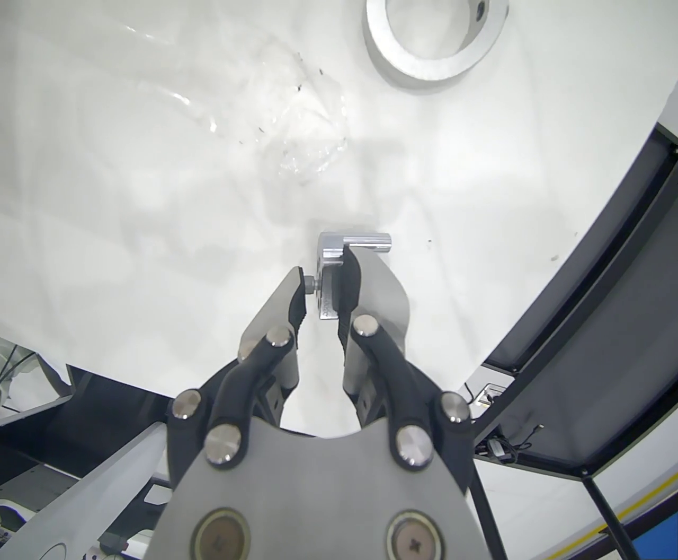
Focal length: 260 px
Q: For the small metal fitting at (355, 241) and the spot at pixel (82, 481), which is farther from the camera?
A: The spot at pixel (82, 481).
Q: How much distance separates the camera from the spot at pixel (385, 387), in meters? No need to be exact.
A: 0.07 meters.
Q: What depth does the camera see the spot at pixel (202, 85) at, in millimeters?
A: 106 millimeters.
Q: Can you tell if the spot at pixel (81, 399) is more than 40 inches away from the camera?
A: No.
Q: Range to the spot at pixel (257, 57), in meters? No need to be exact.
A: 0.10 meters.
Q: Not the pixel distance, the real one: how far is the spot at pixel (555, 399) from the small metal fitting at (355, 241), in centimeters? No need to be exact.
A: 56 centimeters.
